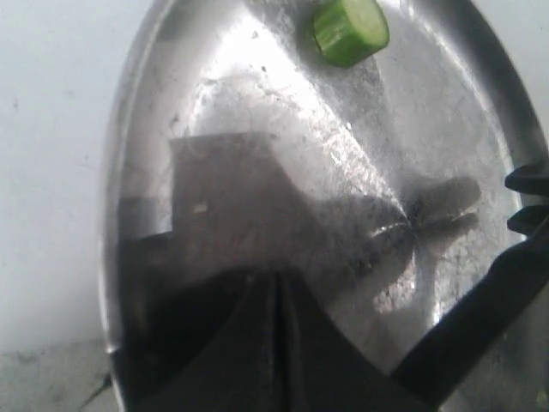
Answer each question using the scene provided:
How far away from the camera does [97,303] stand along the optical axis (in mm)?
92

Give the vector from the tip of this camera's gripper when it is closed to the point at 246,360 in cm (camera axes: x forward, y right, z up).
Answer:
(-4.7, -0.6, 0.2)

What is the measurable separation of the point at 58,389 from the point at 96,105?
0.201 ft

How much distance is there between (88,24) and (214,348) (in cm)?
8.1

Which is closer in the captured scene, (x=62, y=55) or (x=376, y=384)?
(x=376, y=384)

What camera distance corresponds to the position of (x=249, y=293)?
10.0 cm

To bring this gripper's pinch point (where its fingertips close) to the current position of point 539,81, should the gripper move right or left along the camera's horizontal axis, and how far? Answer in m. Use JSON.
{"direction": "right", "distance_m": 0.171}

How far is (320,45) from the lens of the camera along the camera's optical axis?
0.152 m

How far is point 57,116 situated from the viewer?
95mm

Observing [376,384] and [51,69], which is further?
[51,69]

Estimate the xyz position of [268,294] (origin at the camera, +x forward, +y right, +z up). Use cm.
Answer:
(9.9, -0.1, -2.5)

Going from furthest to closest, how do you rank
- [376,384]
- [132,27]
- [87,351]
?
1. [132,27]
2. [87,351]
3. [376,384]

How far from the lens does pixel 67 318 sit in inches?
3.46

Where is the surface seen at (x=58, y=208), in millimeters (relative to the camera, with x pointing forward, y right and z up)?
(91, -46, -4)

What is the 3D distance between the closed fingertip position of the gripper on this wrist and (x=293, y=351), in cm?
4.3

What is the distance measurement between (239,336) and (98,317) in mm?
32

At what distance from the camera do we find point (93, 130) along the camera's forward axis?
0.099 meters

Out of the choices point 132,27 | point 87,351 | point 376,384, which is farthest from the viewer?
point 132,27

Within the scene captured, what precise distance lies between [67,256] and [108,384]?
0.094 feet

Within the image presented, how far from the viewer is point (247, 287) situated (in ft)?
0.375

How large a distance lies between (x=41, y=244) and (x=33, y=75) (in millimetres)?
37

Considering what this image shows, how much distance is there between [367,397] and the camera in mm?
61

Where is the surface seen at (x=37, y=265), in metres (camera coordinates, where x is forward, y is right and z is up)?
(0.087, -0.048, -0.016)

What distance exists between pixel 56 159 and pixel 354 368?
74 mm

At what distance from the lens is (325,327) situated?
85 millimetres
